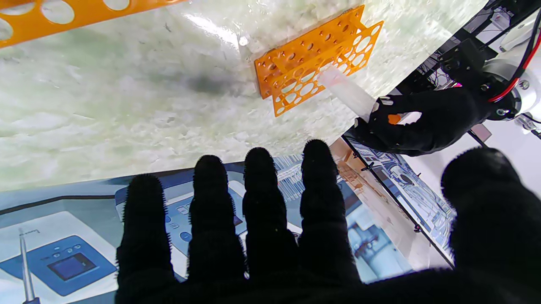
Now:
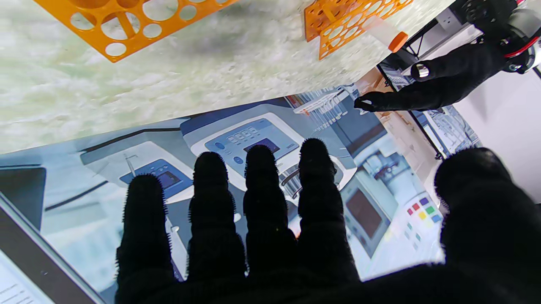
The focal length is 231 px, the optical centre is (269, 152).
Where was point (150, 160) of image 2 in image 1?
[58, 237]
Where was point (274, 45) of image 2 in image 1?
[224, 98]
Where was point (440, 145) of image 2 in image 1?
[417, 217]
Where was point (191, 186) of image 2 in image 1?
[110, 275]
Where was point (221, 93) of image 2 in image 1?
[162, 151]
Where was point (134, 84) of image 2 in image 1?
[17, 127]
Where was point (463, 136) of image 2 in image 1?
[436, 207]
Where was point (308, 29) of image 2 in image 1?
[262, 84]
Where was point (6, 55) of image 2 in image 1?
out of view
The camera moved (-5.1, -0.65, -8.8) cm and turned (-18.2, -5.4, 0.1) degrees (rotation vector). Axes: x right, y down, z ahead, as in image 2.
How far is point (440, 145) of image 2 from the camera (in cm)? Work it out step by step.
Match in image 1: (417, 217)
Lens distortion: small
Corrected for the turn = (417, 217) rotated by (18.2, 5.4, -0.1) degrees = (443, 143)
Disparity in x = 443 - 440 = 3 px, too small to triangulate
Depth ≈ 153.9 cm
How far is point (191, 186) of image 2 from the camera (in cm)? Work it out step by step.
Match in image 1: (110, 275)
Lens distortion: small
Corrected for the turn = (110, 275) rotated by (18.2, 5.4, -0.1) degrees = (154, 188)
Disparity in x = 154 - 191 = -37 px
Pixels from centre = 154 - 269 = -115 px
Depth = (focal length × move right - pixels from centre × move ahead) / disparity = (231 × (-5.1) - (-115) × (-8.8)) / (-37) = (-1178.1 - 1012) / (-37) = -2190.1 / (-37) = 59.2 cm
